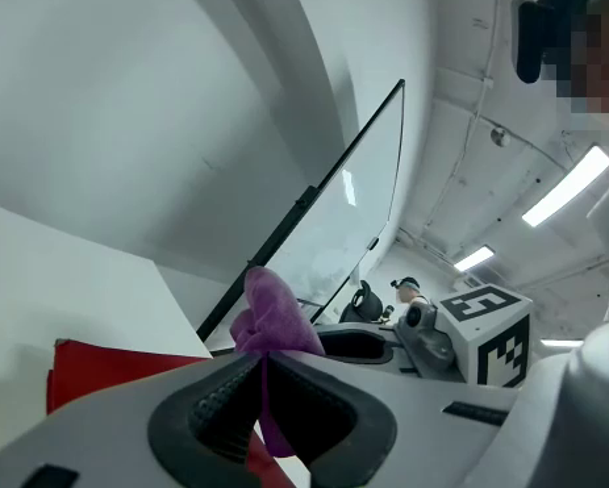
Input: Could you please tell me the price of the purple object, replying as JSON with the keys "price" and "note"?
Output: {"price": null, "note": "The price can't be told from the photo."}
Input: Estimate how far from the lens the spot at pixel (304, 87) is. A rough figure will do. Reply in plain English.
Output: The spot at pixel (304, 87) sits 0.61 metres from the camera.
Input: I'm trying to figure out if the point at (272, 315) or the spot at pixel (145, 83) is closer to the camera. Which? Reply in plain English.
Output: Between the spot at pixel (145, 83) and the point at (272, 315), the nearer to the camera turns out to be the point at (272, 315).
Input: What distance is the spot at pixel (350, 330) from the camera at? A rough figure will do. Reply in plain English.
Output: In camera coordinates, the spot at pixel (350, 330) has a depth of 0.18 metres.
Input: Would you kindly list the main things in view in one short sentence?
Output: In view are a gripper, a purple object, something red, a black-framed board, a cube with markers, a person and ceiling lights.
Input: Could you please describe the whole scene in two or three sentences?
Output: A gripper with dark fingertips holds a soft-looking purple object in a white-walled room. Something flat and red lies near the gripper, and a cube with black-and-white square markers sits to the right. In the background there is a glossy, dark-framed board, a person wearing headgear, and bright ceiling lights.
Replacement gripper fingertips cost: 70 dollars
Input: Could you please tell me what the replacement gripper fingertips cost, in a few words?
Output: 70 dollars
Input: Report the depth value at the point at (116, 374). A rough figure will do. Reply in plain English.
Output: The camera sees the point at (116, 374) at a depth of 0.09 metres.
